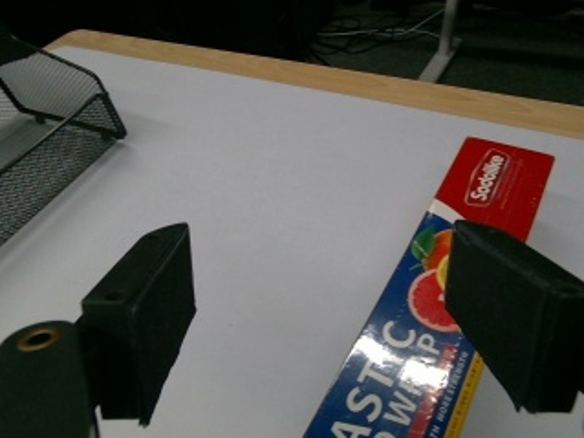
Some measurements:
<question>Tell me which of the surface at 191,50 and the box at 410,338 sits nearer to the lens.</question>
<answer>The box at 410,338</answer>
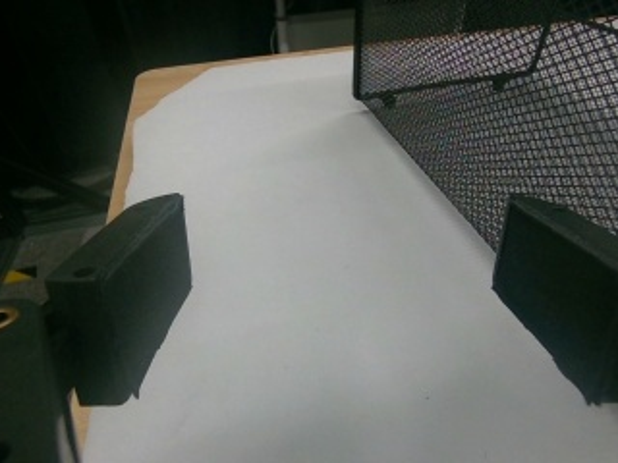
<question>Tell me which of the surface at 147,51 and the basket at 584,124 sits nearer to the lens.</question>
<answer>The basket at 584,124</answer>
